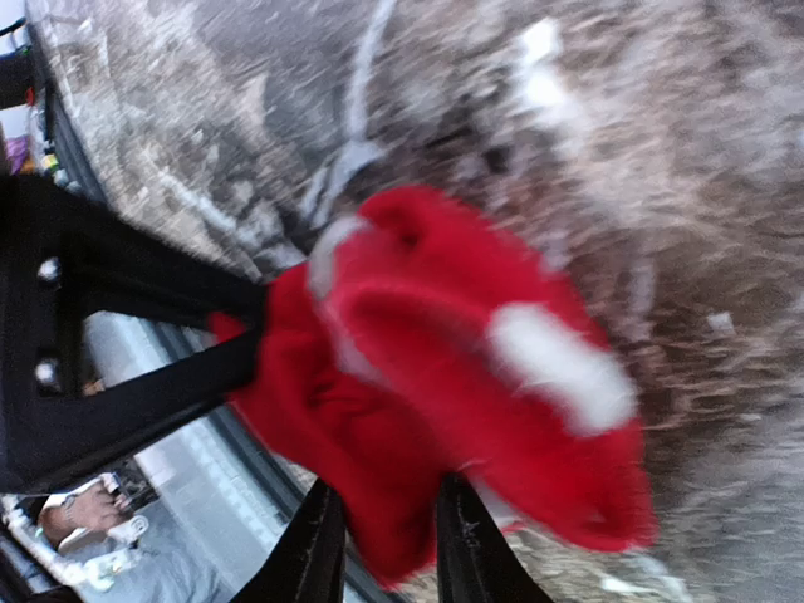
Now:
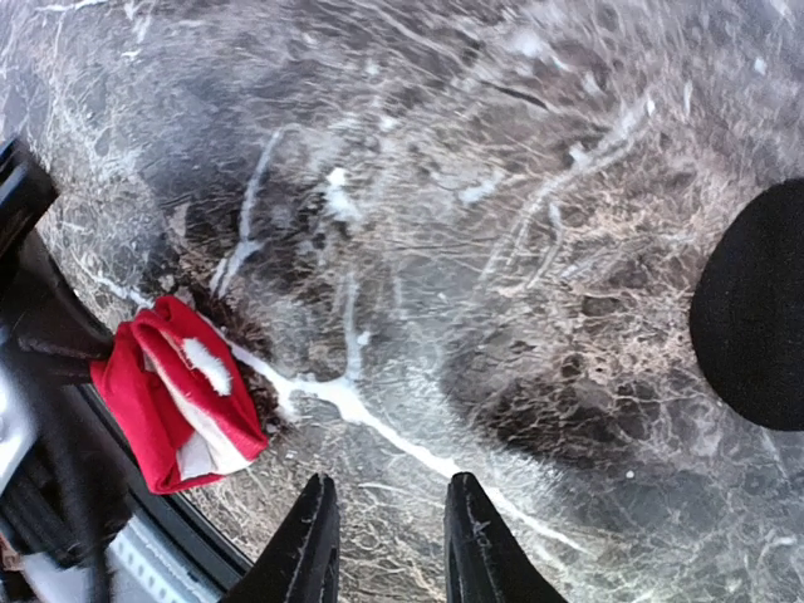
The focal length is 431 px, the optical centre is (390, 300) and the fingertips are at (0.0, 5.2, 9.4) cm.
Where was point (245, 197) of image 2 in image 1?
[357, 65]
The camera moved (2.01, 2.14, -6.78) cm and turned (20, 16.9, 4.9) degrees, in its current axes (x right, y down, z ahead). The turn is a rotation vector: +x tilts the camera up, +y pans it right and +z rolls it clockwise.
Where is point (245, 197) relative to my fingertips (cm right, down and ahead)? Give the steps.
Same point in image 1: (357, 65)
Lens distortion: too large to triangulate
Estimated depth ≈ 15.5 cm
Right of the camera ≈ -5.5 cm
Down from the camera ≈ -3.9 cm
Offset = (right, down, depth) - fingertips = (-5.5, -3.9, 15.5) - (0.0, 5.2, 9.4) = (-5.5, -9.1, 6.1) cm
Is that point where the fingertips would close? no
